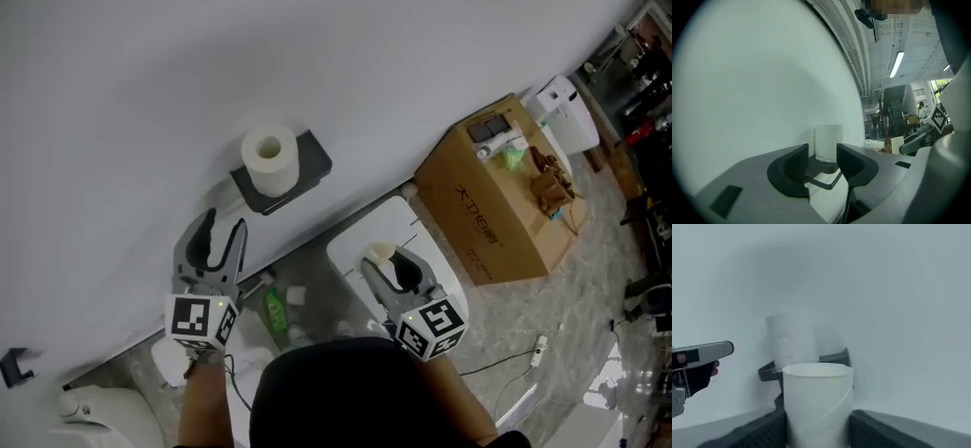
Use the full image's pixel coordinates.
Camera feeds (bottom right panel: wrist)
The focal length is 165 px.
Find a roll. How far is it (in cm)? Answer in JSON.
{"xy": [789, 335], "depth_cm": 28.9}
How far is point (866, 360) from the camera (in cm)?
33.7
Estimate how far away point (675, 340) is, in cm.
43.0
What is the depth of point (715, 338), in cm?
40.1
